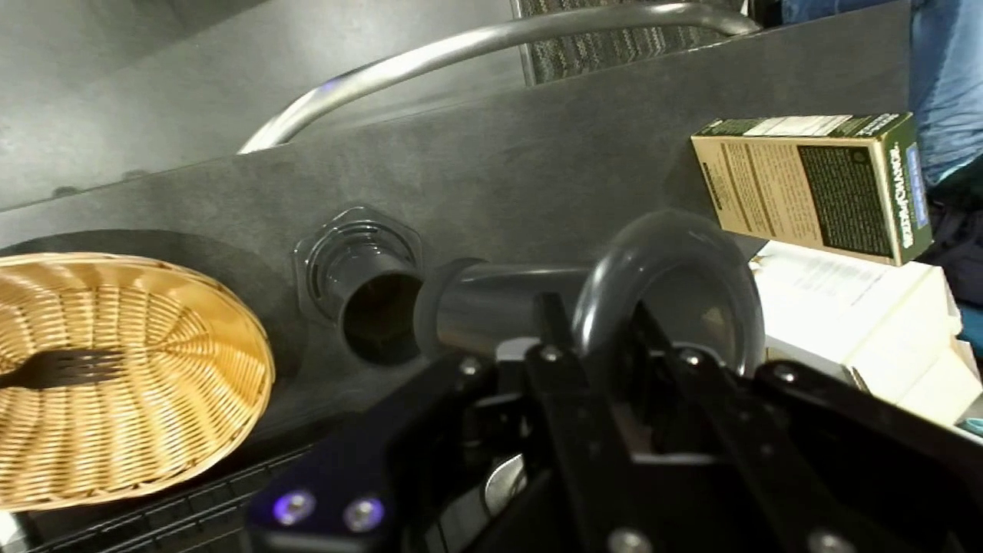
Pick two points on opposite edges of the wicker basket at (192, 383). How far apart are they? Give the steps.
True size ≈ 15.4 cm
Opposite edges: (137, 256), (137, 497)
Apparent size = 497 − 256 = 241 px
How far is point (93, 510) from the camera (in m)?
0.38
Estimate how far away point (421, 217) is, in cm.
44.1
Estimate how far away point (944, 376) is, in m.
0.48
